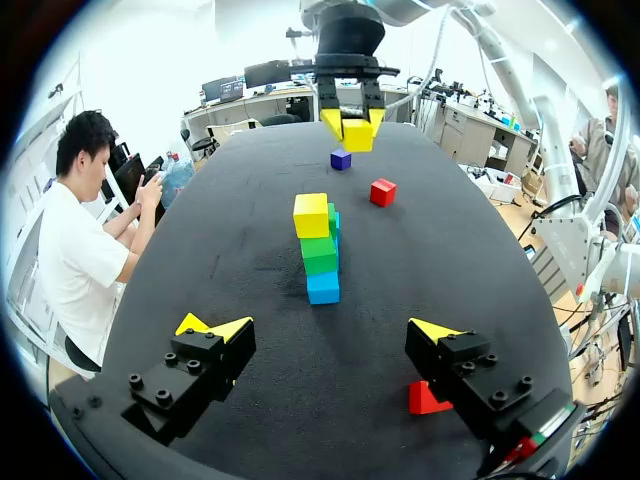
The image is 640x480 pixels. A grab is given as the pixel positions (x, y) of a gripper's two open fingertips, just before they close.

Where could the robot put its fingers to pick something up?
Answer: [[285, 239], [343, 232]]

